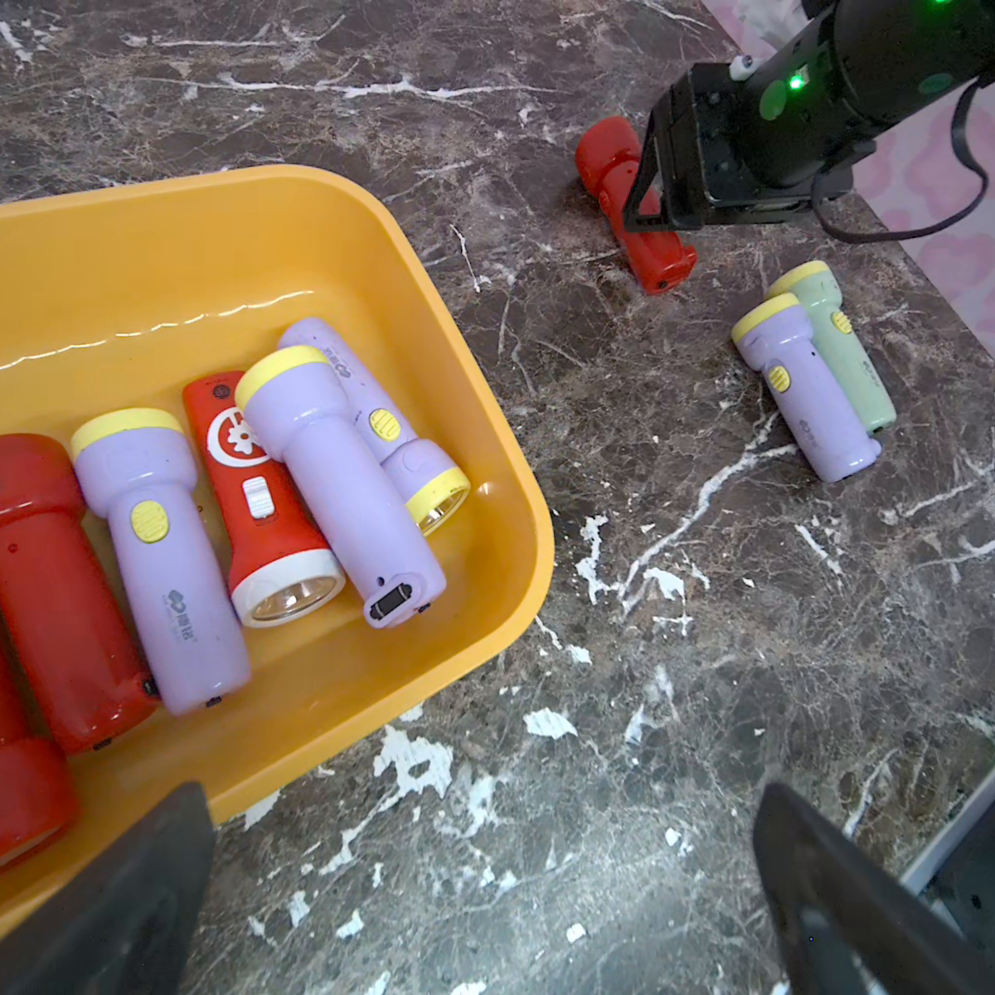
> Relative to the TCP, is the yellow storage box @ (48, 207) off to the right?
No
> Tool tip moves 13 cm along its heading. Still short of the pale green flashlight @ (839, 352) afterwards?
Yes
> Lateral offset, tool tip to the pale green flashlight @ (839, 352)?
Right 9.5 in
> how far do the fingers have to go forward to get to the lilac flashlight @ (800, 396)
11.4 in
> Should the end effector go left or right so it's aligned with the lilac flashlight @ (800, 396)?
Right
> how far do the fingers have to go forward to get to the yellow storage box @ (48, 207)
7.9 in
